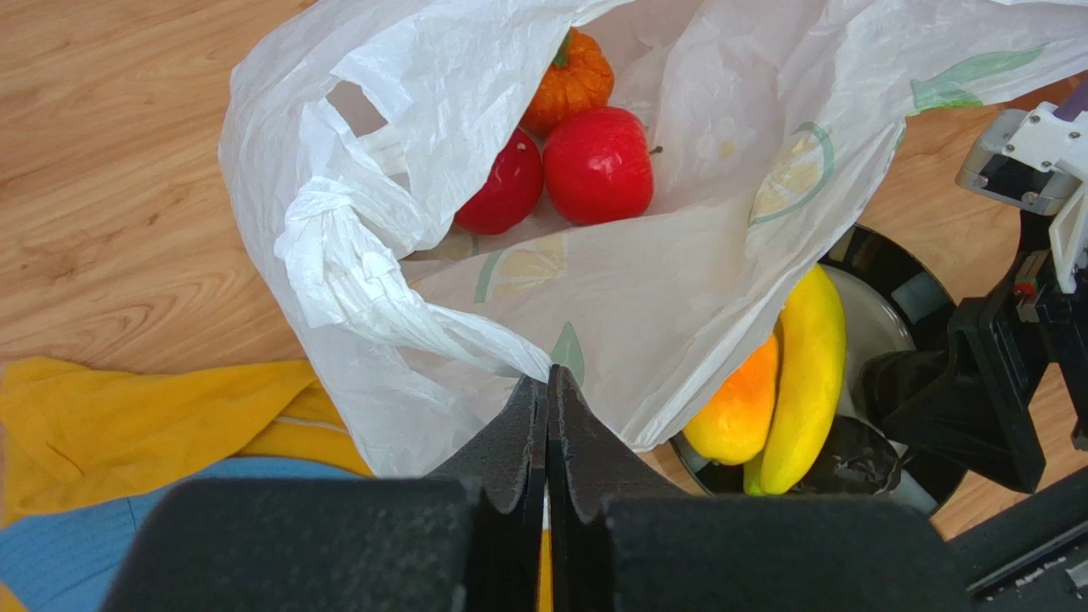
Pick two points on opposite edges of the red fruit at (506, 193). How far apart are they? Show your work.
Real size ≈ 6.7 cm
Edges: (479, 233), (537, 150)
Size in pixels = √((537 − 479)² + (233 − 150)²) = 101 px
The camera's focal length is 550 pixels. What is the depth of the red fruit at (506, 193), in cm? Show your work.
Distance = focal length × real size ÷ size in pixels = 550 × 6.7 ÷ 101 = 36.5 cm
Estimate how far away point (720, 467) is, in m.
0.34
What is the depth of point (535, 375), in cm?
13.6
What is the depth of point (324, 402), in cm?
36.0
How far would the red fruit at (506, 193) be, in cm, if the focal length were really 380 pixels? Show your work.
Distance = focal length × real size ÷ size in pixels = 380 × 6.7 ÷ 101 = 25.2 cm
